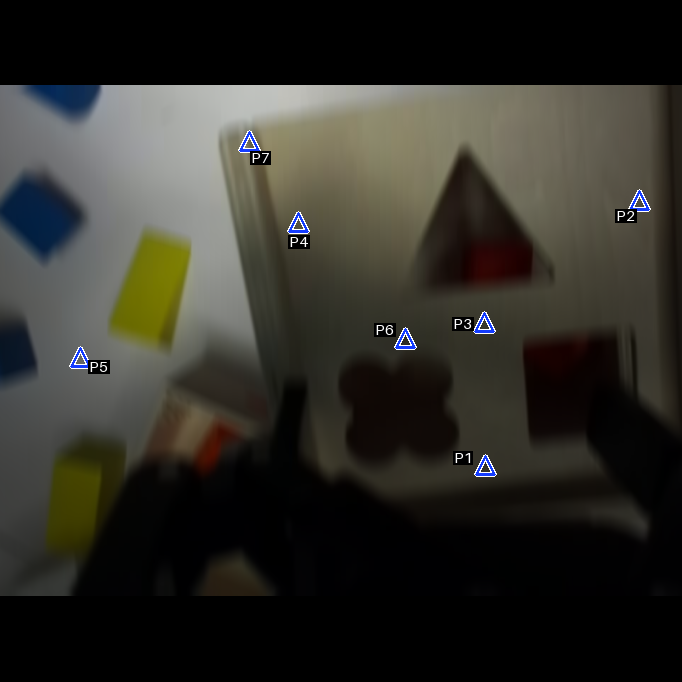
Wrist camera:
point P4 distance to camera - 16.2cm
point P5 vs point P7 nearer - point P7
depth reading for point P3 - 16.3cm
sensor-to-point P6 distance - 16.7cm
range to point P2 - 15.2cm
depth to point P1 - 17.2cm
